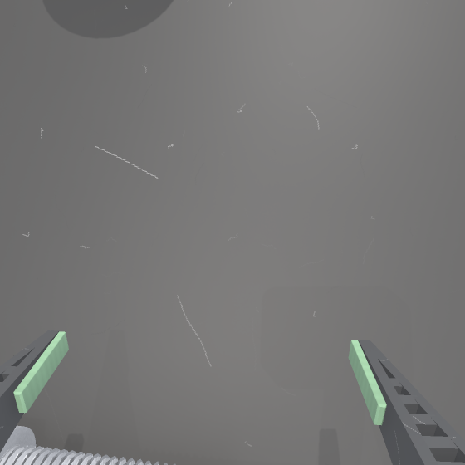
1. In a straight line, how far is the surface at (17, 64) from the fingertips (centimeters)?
17.5 centimeters.
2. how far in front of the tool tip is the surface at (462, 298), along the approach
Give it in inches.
1.3 inches.
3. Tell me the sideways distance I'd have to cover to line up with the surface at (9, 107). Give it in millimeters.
107 millimeters left.
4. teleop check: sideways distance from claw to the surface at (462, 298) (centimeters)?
9.9 centimeters right.
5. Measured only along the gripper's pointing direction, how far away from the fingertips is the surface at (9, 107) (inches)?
3.7 inches.
